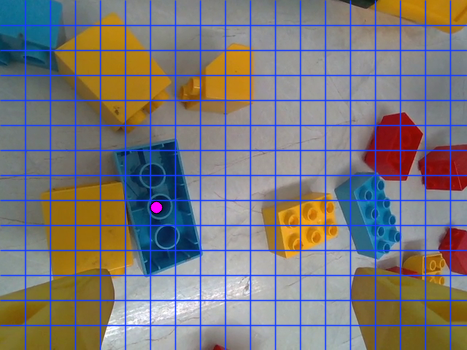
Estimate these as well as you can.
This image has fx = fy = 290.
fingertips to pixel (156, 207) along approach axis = 6 cm
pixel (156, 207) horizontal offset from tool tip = 4 cm left
